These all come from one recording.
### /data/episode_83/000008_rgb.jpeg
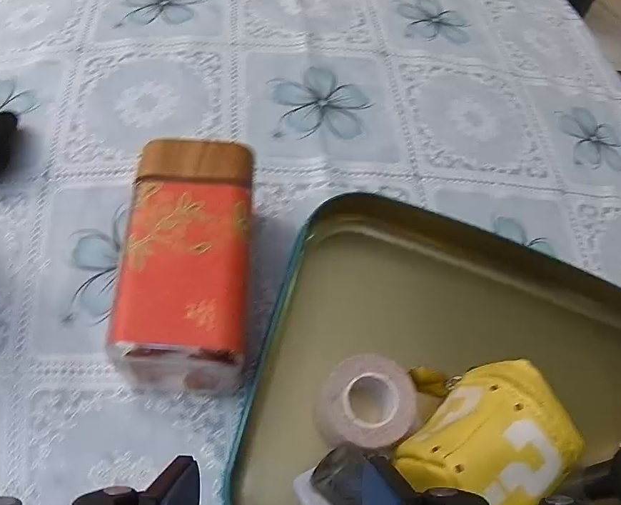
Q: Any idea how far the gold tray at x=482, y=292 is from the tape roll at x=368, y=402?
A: 112 millimeters.
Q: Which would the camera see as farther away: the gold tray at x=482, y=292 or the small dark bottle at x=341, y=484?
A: The gold tray.
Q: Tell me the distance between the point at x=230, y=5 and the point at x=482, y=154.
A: 249 millimeters.
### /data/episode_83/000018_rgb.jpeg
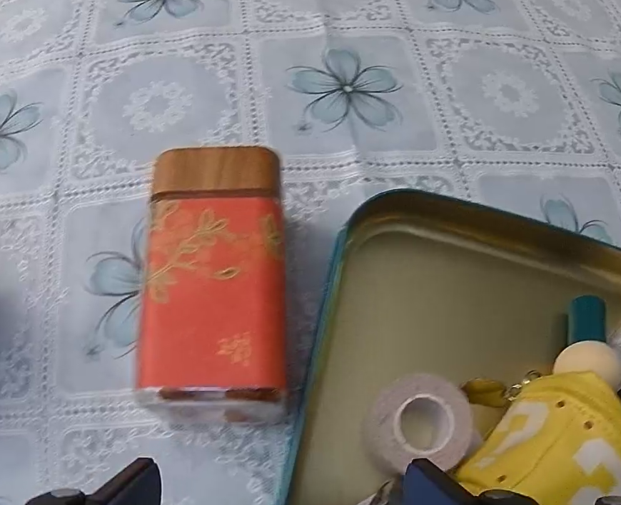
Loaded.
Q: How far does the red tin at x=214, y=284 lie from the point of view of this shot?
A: 213 millimeters.
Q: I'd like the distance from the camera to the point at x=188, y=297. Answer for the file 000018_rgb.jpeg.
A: 210 millimeters.
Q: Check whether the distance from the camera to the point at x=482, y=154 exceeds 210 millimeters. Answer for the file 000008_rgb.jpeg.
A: Yes.
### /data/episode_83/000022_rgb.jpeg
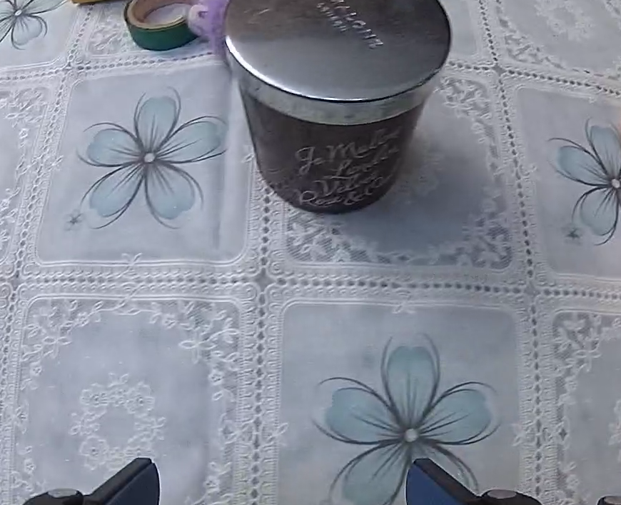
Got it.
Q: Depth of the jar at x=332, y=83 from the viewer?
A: 165 millimeters.
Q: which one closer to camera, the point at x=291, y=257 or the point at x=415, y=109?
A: The point at x=415, y=109.
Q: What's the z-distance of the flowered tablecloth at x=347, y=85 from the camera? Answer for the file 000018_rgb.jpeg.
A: 352 millimeters.
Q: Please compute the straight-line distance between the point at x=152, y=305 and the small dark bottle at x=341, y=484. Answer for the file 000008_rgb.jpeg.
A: 119 millimeters.
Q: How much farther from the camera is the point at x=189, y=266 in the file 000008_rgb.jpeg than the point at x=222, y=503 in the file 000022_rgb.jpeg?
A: 33 millimeters.
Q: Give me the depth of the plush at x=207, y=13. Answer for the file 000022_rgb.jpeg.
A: 262 millimeters.
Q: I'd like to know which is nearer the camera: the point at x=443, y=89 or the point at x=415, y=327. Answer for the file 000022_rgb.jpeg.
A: The point at x=415, y=327.
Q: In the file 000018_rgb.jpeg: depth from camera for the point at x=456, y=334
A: 272 millimeters.
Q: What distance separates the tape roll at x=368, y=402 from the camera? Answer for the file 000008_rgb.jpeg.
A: 261 millimeters.
